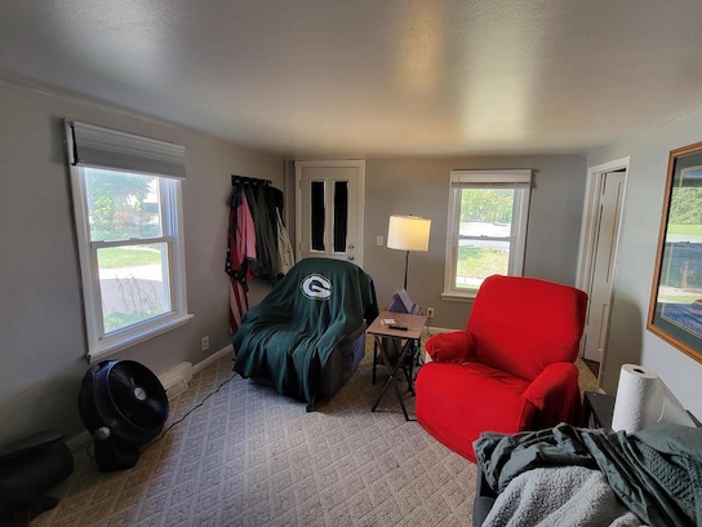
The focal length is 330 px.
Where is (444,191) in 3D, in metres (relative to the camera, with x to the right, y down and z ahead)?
(1.08, -0.82, 3.76)

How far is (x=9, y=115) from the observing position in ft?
5.67

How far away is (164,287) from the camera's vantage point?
110 inches

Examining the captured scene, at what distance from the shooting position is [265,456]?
205 centimetres

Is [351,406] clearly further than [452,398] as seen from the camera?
Yes

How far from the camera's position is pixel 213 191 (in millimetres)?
3110

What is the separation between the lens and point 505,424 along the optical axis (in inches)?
70.1

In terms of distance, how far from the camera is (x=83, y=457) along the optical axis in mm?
2050

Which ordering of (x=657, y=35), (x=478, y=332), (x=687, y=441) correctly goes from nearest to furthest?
1. (x=687, y=441)
2. (x=657, y=35)
3. (x=478, y=332)

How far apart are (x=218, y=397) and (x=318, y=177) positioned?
2666 millimetres

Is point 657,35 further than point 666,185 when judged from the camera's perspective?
No

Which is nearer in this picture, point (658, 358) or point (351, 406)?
point (658, 358)

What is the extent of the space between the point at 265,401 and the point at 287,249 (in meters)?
1.80

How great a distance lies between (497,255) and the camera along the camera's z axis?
373 cm

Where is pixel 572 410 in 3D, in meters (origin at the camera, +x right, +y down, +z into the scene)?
(1.26, 0.83, 1.85)

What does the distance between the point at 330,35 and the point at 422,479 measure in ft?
7.13

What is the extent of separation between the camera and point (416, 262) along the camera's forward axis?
13.1ft

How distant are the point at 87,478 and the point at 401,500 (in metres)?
1.72

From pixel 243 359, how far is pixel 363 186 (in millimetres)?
2348

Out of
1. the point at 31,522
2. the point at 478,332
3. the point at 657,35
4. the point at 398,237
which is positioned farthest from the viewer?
the point at 398,237

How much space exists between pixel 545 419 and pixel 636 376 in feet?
2.17

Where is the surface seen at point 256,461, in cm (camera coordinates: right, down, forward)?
(-56, 118, 201)

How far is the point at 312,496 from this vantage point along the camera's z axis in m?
1.77
